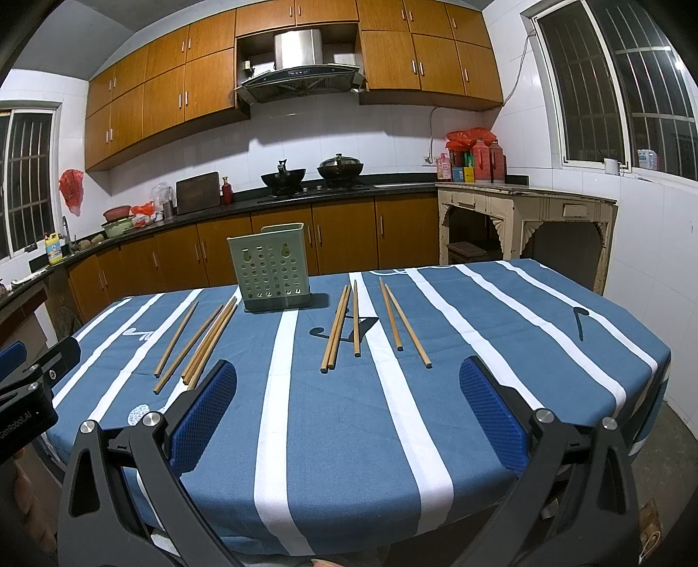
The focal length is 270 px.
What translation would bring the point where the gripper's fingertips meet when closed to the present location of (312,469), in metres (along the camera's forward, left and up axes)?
(0.057, 0.031, -0.120)

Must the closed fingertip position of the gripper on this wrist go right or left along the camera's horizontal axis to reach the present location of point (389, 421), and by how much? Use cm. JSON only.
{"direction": "right", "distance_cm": 3.8}

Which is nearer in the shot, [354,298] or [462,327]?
[462,327]

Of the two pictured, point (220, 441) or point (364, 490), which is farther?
point (220, 441)

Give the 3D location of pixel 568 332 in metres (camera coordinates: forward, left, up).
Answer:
(0.307, -0.339, -0.075)

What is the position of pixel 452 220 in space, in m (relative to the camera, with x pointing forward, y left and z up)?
(1.551, -0.643, 0.391)

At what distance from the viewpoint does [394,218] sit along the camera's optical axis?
1593 millimetres

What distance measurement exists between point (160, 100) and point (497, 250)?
98.73 inches

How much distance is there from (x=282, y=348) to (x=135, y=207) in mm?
2426

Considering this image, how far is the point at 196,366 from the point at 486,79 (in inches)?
94.56

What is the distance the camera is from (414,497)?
6.06 inches

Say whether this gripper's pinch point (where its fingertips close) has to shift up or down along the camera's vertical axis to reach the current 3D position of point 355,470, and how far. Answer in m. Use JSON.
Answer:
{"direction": "down", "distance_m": 0.119}

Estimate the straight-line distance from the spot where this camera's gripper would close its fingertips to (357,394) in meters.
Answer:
0.165

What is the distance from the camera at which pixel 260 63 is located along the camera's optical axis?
1570mm

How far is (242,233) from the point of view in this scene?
5.075 ft

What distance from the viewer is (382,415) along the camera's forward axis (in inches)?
9.48

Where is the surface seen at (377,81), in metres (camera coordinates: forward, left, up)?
(1.437, -0.195, 1.358)

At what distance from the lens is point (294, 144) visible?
187.9cm

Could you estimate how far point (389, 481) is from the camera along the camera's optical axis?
0.171m

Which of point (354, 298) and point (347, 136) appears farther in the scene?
point (347, 136)

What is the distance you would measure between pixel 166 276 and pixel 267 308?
5.203 feet

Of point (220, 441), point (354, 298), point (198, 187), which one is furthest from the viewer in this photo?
point (198, 187)

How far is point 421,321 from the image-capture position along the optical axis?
40.1cm

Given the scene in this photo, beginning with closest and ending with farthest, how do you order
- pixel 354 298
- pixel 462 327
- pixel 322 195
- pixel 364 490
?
pixel 364 490 < pixel 462 327 < pixel 354 298 < pixel 322 195

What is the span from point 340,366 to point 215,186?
209.3cm

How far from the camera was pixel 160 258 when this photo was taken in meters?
1.537

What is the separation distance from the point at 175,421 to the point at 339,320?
356mm
